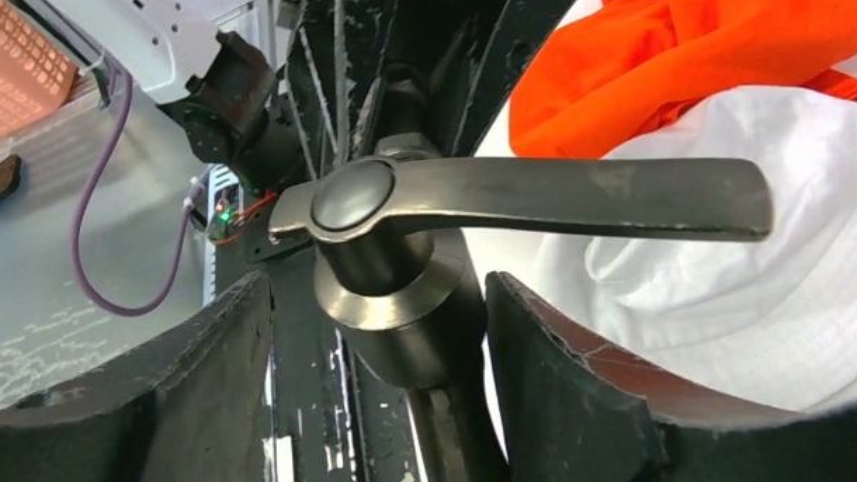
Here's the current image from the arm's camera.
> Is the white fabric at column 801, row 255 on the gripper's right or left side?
That's right.
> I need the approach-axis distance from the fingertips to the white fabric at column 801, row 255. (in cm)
It's 11.3 centimeters.
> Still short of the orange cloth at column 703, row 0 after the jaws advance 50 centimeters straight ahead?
No
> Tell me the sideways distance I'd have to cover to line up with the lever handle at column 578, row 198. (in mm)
33 millimeters right, approximately.
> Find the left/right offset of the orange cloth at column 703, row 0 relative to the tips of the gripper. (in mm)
235 millimeters right, more or less.
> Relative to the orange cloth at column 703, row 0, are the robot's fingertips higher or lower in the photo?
In the photo, the robot's fingertips appear lower than the orange cloth at column 703, row 0.
